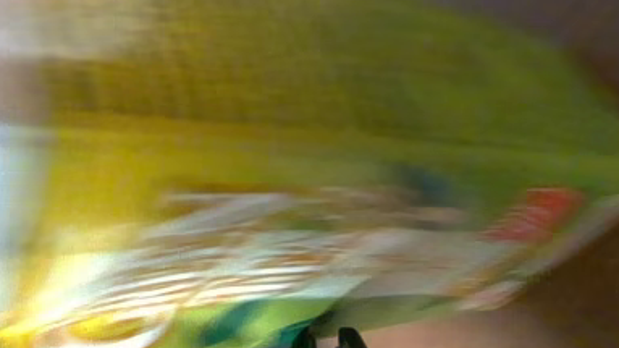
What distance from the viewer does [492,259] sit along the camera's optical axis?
0.102m

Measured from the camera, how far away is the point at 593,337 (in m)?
0.111

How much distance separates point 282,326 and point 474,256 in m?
0.038

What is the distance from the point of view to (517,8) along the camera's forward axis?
0.421ft

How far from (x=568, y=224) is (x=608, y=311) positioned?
24mm

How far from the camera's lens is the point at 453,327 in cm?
14.0

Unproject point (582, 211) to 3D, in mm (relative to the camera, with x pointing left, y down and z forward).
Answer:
(-52, 7, 99)

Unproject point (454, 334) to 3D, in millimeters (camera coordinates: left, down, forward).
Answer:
(-39, 43, 139)

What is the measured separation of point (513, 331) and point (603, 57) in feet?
0.217

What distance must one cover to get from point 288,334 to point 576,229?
6.2 centimetres

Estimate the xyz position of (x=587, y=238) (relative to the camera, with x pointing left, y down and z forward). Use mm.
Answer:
(-60, 14, 112)

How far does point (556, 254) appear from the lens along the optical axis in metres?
0.114

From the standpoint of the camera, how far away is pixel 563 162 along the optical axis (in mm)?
84

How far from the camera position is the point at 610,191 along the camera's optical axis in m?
0.097

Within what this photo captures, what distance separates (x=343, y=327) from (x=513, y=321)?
49mm

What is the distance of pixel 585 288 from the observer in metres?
0.113

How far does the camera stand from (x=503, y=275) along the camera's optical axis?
113 mm
